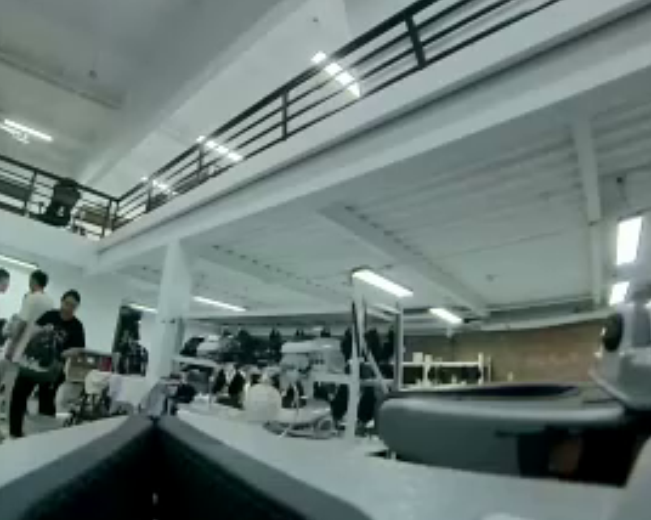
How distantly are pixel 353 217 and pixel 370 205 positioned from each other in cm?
19.5

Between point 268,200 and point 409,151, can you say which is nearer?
point 409,151

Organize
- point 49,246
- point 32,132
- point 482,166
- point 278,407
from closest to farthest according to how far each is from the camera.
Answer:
point 278,407, point 482,166, point 49,246, point 32,132

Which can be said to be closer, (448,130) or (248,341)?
(448,130)

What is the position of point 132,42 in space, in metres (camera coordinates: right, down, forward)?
(-2.808, -3.602, 4.772)

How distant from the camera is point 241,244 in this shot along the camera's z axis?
4437 mm

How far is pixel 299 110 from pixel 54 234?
4.07 metres

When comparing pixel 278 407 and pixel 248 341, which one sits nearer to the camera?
pixel 278 407

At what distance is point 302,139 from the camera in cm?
268.2

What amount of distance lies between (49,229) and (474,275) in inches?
238.84

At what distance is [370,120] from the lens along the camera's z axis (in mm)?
2361

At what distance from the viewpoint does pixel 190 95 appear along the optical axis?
4.87 m

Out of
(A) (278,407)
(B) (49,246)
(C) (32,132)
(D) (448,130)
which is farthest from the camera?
(C) (32,132)

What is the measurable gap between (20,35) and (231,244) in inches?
203.73

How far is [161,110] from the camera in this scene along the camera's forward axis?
16.674ft

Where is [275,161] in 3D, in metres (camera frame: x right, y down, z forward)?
(-0.350, -0.754, 2.812)

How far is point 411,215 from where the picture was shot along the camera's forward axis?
3625 millimetres

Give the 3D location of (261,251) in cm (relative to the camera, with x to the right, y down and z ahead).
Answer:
(-78.8, -10.5, 467.7)

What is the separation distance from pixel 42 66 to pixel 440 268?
728.5 cm

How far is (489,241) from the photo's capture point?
13.617 feet

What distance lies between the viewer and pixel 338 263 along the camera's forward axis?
4936 millimetres

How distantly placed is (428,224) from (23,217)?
5.24 m

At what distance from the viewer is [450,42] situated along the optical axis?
8.236 feet
